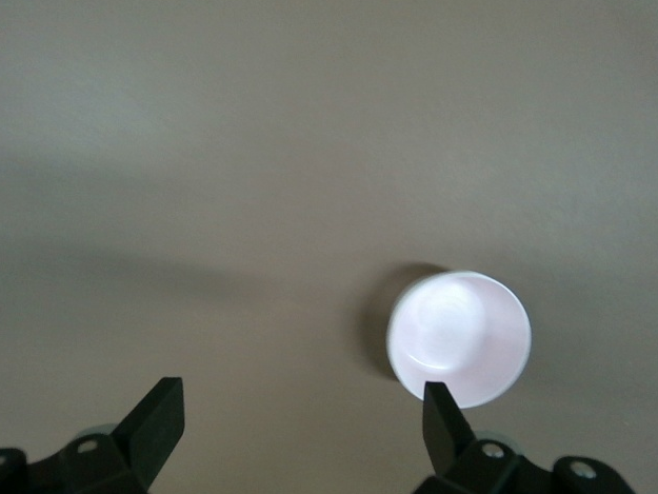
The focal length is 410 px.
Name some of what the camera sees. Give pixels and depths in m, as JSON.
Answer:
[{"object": "pink bowl", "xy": [459, 338], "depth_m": 0.378}]

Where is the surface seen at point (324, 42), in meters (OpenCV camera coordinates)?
(-0.004, -0.174, 0.346)

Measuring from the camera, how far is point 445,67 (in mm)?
354

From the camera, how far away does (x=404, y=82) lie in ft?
1.162

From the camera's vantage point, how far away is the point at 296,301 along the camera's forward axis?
375 mm

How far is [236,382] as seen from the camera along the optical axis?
15.06 inches

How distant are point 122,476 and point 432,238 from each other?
0.322 metres

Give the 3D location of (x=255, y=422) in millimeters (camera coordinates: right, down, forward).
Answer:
(-71, 169, 389)

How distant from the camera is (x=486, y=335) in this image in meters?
0.372

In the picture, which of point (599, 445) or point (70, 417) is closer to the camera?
point (70, 417)

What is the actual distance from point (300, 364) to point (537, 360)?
231 millimetres

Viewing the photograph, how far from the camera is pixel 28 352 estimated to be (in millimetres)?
369

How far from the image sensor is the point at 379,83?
35.3 centimetres

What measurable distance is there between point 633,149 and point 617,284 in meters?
0.128

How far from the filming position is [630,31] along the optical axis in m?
0.358

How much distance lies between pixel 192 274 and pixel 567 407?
1.274 ft

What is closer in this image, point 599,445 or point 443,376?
point 443,376
